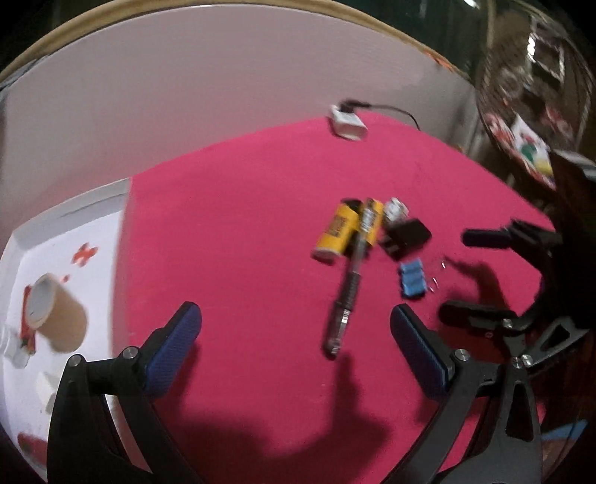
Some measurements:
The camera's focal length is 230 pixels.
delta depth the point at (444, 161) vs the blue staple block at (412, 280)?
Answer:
18.2 cm
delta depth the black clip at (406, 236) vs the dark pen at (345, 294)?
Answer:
3.0 cm
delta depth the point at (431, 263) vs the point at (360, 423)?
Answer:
8.8 cm
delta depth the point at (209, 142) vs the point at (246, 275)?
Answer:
15.3 cm
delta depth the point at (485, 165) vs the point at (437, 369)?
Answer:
133.5 cm
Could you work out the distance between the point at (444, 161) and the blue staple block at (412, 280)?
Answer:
32.7 cm
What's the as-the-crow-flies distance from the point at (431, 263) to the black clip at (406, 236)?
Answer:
4.2 cm
